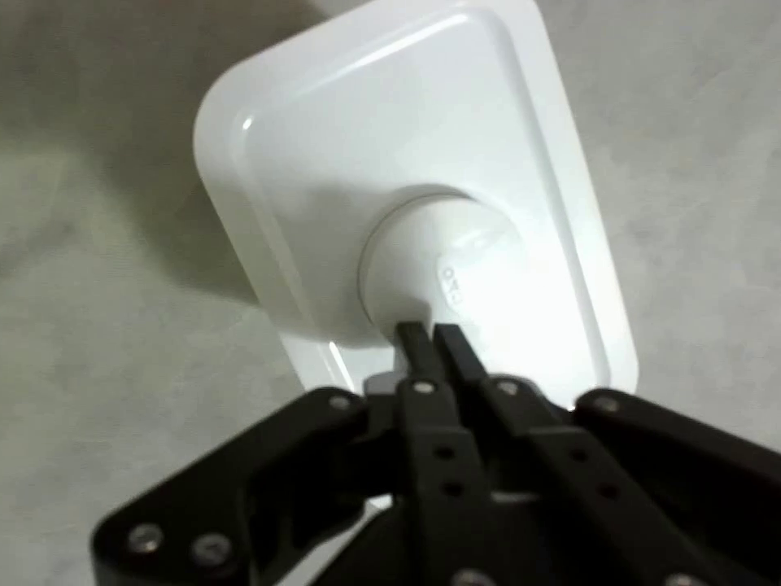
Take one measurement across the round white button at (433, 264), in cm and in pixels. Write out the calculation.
True span ≈ 5.0 cm
Opposite edges: (359, 270), (526, 258)
Span in the image = sqrt((526 - 359)^2 + (270 - 258)^2) = 167 px
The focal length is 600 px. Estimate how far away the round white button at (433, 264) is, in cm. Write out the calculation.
Distance = focal length * true span / span in the image = 600 * 5.0 / 167 = 18.0 cm
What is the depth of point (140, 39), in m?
0.30
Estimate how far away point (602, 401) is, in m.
0.12
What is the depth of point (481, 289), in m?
0.18
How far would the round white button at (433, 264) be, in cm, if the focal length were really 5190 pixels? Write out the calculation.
Distance = focal length * true span / span in the image = 5190 * 5.0 / 167 = 155.4 cm
